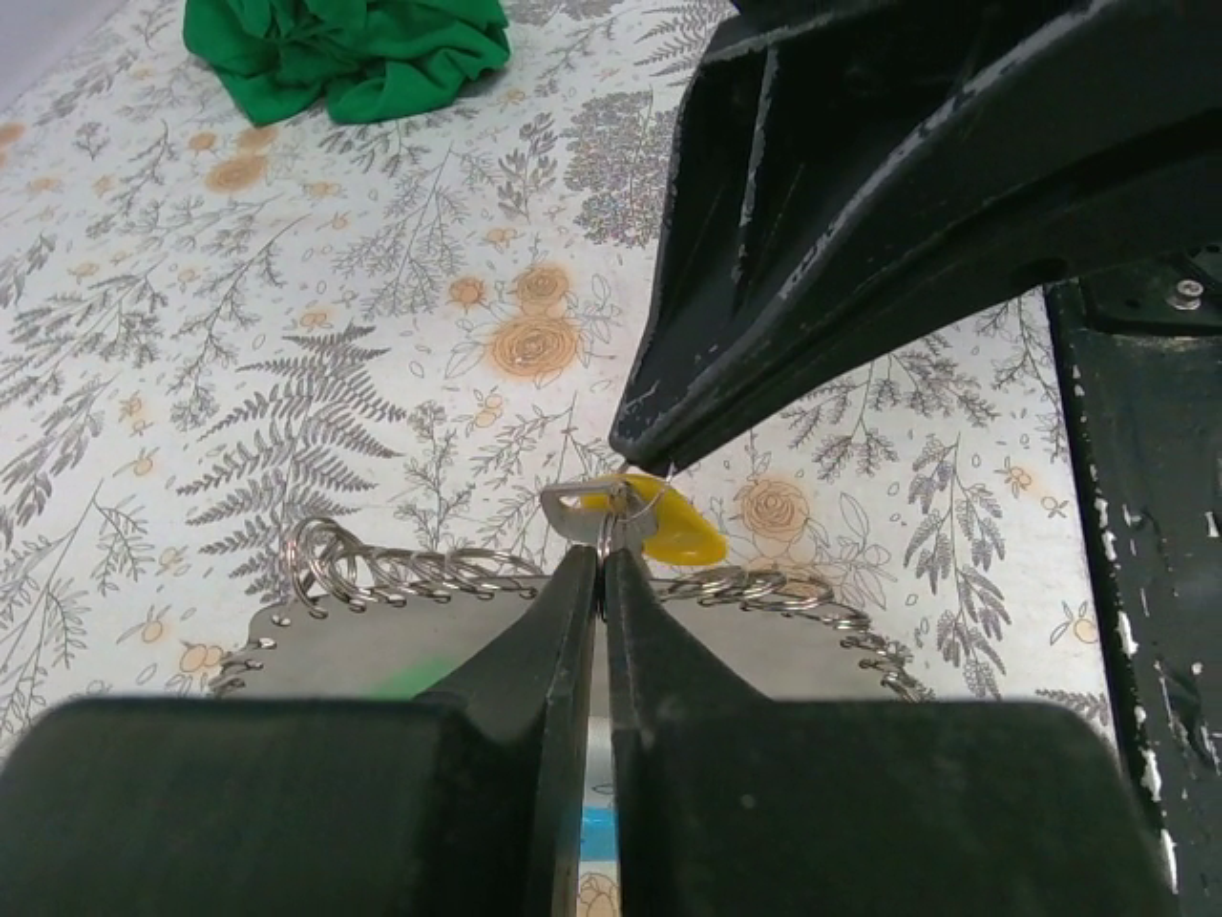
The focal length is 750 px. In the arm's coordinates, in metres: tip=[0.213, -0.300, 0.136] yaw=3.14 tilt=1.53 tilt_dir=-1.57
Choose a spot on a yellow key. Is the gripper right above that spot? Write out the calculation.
Yellow key: at (684, 543)
Going straight down, the gripper lands at: (638, 749)
Gap right in the image ≈ 0.018 m
Gap up in the image ≈ 0.006 m
Image right, in the arm's axes = (cos(yaw), sin(yaw)) = (cos(3.14), sin(3.14)) = (-1.000, 0.002)
Image up, in the arm's axes = (-sin(yaw), cos(yaw)) = (-0.002, -1.000)
Move = gap right × image right + gap up × image up = 0.018 × (-1.000, 0.002) + 0.006 × (-0.002, -1.000) = (-0.018, -0.006) m
Target = tip + move = (0.213, -0.300) + (-0.018, -0.006) = (0.195, -0.306) m
Distance to move = √((-0.018)² + (-0.006)²) = 0.019 m
Lined up (within 0.02 m)? 0.019 < 0.02, so yes
